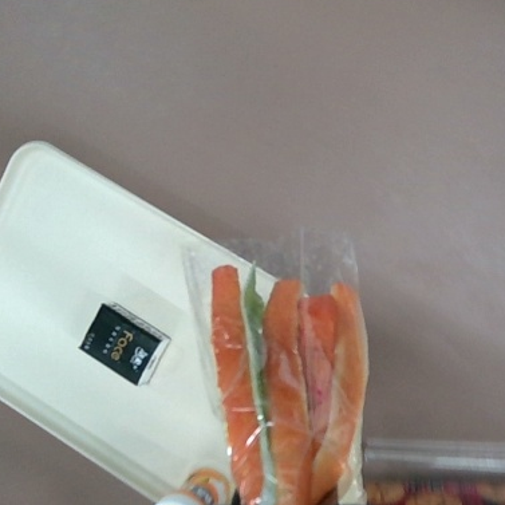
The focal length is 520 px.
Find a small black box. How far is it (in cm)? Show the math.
Pixel: (121, 340)
Edges: (93, 324), (155, 362)
Size in pixels = √((155 − 93)² + (362 − 324)²) = 73 px
True size ≈ 7.3 cm
Depth = focal length × true size ÷ size in pixels = 520 × 7.3 ÷ 73 = 52.0 cm
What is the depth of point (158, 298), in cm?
52.4
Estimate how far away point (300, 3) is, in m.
0.487
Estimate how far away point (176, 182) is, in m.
0.517
